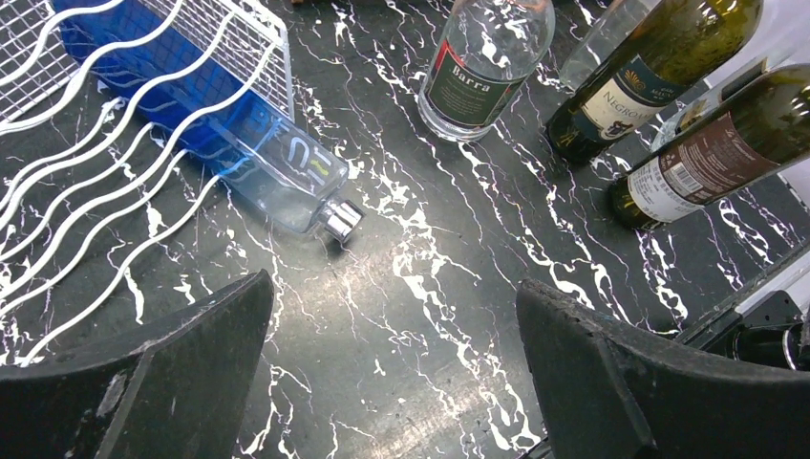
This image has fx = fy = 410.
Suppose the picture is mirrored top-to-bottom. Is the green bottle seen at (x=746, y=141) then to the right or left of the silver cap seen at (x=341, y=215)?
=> right
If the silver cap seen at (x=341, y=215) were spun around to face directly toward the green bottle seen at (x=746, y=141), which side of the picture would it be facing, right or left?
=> right
